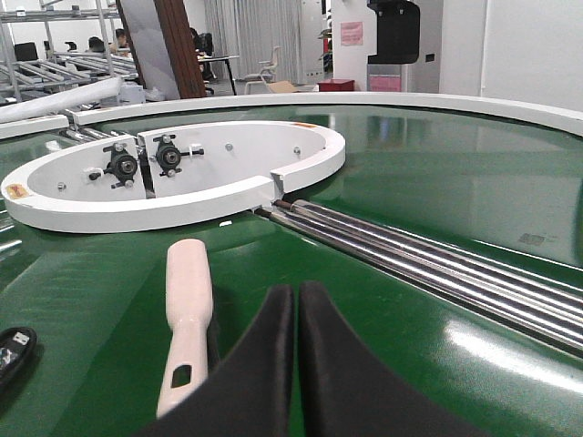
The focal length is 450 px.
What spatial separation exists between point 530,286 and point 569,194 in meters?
0.288

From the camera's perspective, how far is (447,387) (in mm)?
329

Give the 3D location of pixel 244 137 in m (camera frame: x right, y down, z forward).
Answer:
(-0.122, -0.169, 1.146)

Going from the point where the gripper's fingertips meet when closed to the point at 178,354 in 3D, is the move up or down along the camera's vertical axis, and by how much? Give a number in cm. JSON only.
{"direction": "down", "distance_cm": 5.8}

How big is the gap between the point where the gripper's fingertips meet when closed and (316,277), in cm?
37.2

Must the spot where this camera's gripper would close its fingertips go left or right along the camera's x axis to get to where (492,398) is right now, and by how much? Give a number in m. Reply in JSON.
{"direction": "right", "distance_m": 0.139}

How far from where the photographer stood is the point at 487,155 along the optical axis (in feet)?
2.865

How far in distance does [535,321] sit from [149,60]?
2.139 metres

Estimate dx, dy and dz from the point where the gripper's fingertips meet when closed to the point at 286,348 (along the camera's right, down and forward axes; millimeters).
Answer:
(-1, -1, -30)

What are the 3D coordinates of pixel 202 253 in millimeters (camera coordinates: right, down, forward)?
(-88, 48, 439)

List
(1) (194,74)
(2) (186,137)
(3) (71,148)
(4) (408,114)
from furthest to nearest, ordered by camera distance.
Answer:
1. (1) (194,74)
2. (4) (408,114)
3. (2) (186,137)
4. (3) (71,148)

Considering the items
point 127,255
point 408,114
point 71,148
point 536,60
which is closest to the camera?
point 127,255

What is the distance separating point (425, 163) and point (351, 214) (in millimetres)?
276

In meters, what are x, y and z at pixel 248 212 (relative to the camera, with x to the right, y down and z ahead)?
(-0.066, 0.012, 0.674)

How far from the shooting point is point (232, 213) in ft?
2.144

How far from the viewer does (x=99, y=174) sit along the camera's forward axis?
1.008 meters

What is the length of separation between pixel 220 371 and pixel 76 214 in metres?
0.613

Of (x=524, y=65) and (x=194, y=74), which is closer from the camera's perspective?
(x=194, y=74)

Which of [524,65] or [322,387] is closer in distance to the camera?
[322,387]

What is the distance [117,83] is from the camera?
1.878 metres

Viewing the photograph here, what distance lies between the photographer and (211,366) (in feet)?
1.201

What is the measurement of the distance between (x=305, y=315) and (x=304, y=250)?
1.473ft

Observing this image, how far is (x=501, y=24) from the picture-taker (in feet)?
9.976

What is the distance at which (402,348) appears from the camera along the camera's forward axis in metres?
0.372

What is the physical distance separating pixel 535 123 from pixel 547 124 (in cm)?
5.1

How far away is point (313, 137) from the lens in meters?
0.994

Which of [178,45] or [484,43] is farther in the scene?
[484,43]
